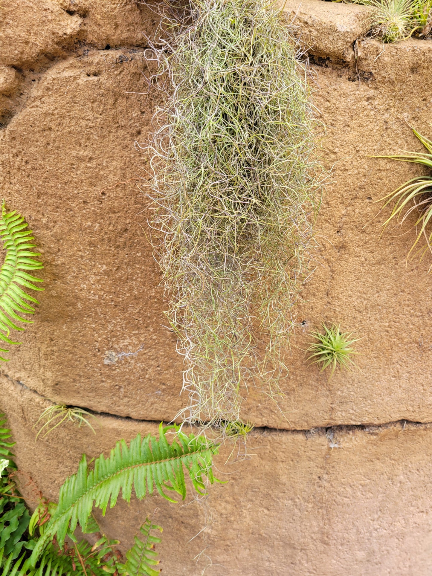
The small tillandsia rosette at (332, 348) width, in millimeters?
89 millimeters
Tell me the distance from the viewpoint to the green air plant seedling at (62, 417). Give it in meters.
0.723 meters
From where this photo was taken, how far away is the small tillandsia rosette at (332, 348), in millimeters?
678 millimeters
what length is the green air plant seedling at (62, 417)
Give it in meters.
0.096 meters
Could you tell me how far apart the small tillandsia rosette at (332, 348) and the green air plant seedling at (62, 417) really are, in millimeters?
466 millimeters
